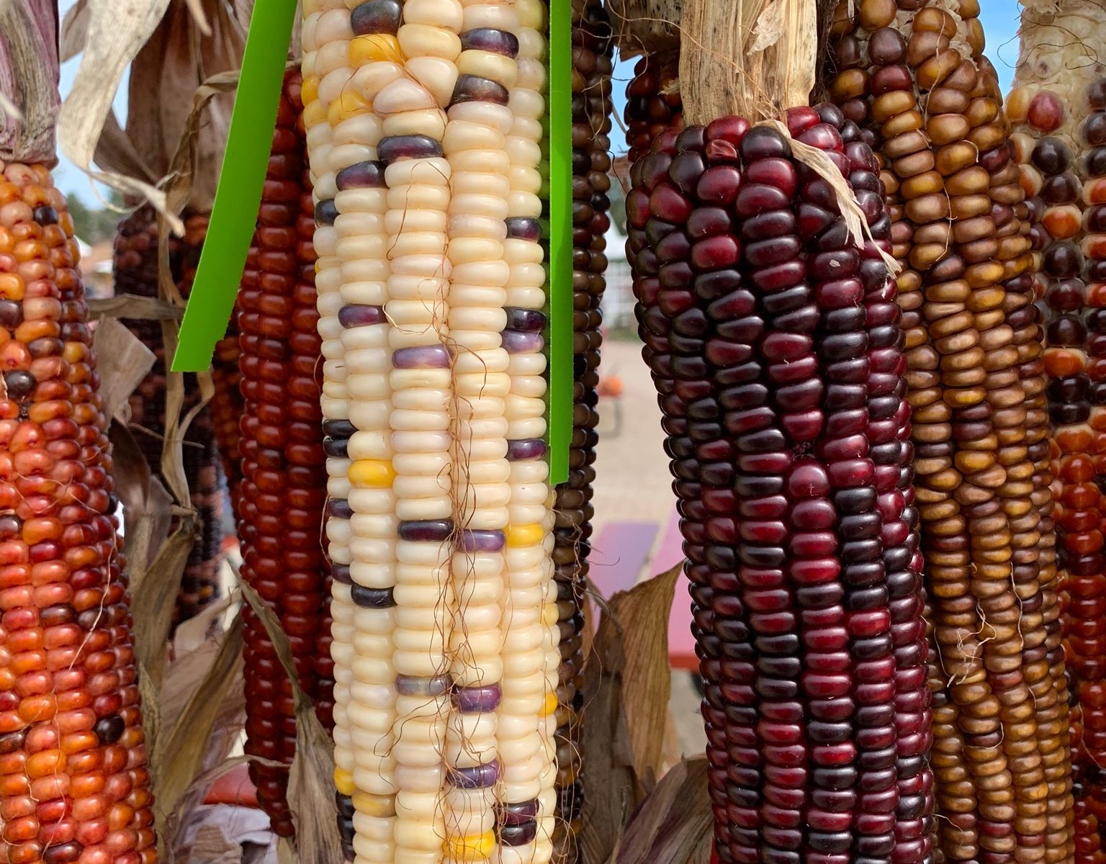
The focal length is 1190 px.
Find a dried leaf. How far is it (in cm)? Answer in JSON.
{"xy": [193, 719], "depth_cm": 30.3}
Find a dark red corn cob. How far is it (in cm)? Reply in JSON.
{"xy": [282, 459], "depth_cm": 26.7}
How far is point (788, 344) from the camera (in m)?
0.212
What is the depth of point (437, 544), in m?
0.221
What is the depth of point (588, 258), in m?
0.240
